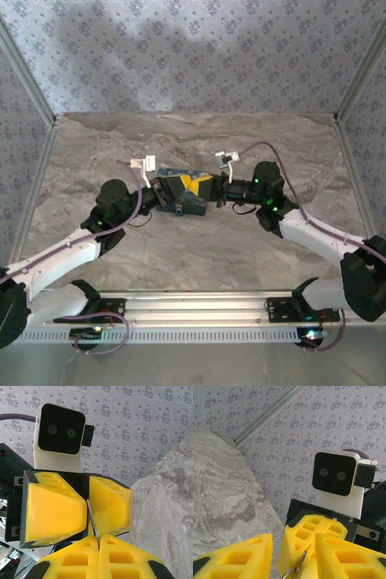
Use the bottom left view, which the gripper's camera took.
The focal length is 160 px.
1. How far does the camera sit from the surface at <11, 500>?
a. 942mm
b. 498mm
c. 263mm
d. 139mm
d
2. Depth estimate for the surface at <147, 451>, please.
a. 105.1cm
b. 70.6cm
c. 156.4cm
b
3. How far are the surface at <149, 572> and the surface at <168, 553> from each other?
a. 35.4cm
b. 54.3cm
a
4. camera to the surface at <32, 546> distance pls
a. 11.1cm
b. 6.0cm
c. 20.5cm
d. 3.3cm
a
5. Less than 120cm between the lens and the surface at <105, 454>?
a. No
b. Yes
b
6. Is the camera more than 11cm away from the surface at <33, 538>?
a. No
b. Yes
a
